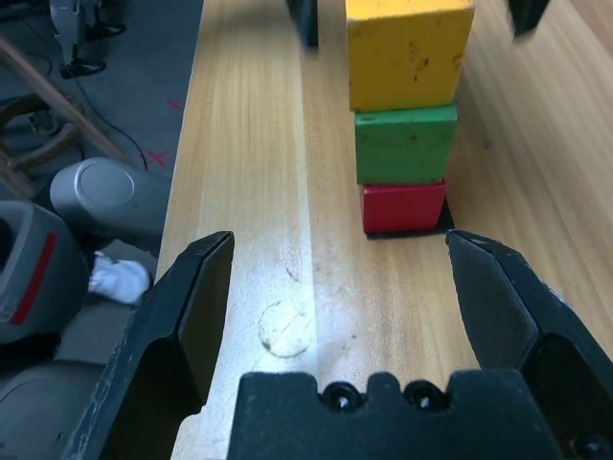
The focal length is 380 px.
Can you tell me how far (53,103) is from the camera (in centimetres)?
108.2

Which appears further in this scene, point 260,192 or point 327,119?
point 327,119

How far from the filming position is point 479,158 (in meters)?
0.230

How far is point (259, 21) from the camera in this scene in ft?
1.102

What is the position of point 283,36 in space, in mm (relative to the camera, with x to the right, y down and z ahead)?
(-15, -164, 319)

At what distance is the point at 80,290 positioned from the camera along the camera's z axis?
0.393m

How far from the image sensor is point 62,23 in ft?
5.323

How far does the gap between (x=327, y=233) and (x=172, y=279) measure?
133mm

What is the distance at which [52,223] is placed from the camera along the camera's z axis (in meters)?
0.353

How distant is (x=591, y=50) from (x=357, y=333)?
10.43 inches

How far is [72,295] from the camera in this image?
0.377 meters

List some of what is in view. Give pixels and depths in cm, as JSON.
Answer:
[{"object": "green block", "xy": [406, 142], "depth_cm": 15.4}, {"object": "red block", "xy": [404, 208], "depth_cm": 19.0}]

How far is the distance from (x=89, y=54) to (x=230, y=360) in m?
2.051

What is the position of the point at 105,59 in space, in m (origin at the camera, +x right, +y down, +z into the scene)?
(-0.905, -0.784, 1.719)

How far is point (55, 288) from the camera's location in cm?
34.8

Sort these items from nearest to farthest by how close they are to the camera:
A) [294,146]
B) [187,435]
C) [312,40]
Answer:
[312,40], [187,435], [294,146]

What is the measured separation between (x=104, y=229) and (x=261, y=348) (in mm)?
310

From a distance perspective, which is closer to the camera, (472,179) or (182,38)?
(472,179)
